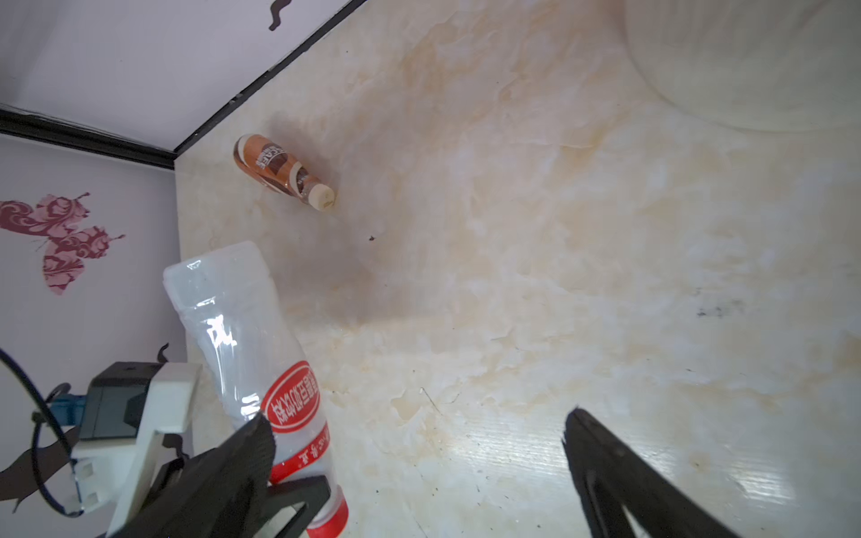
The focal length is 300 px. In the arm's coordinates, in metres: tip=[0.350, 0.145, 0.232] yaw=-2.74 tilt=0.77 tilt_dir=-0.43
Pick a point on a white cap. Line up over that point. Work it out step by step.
White cap: at (321, 197)
Where the gripper would land: (543, 328)
Error right in the image: about -0.262 m
Error up in the image: about 0.144 m
Image right, in the arm's axes = (cos(yaw), sin(yaw)) = (cos(-2.74), sin(-2.74)) = (-0.920, -0.391)
Image up, in the arm's axes = (-sin(yaw), cos(yaw)) = (0.391, -0.920)
Move = error right * image right + error up * image up = -0.262 * (-0.920, -0.391) + 0.144 * (0.391, -0.920) = (0.297, -0.030) m
Goal = tip + move = (0.350, 0.145) + (0.297, -0.030) = (0.647, 0.115) m
Length of the move = sqrt(0.297^2 + (-0.030)^2) = 0.299 m
Lined up before moving (within 0.02 m)? 0.299 >= 0.02, so no
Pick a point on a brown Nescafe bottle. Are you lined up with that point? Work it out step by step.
Brown Nescafe bottle: at (261, 158)
Where the gripper would land: (543, 328)
Error right in the image: about -0.340 m
Error up in the image: about 0.197 m
Image right, in the arm's axes = (cos(yaw), sin(yaw)) = (cos(-2.74), sin(-2.74)) = (-0.920, -0.391)
Image up, in the arm's axes = (-sin(yaw), cos(yaw)) = (0.391, -0.920)
Move = error right * image right + error up * image up = -0.340 * (-0.920, -0.391) + 0.197 * (0.391, -0.920) = (0.390, -0.048) m
Goal = tip + move = (0.350, 0.145) + (0.390, -0.048) = (0.740, 0.097) m
Length of the move = sqrt(0.390^2 + (-0.048)^2) = 0.393 m
Lined up (within 0.02 m)? 0.393 >= 0.02, so no
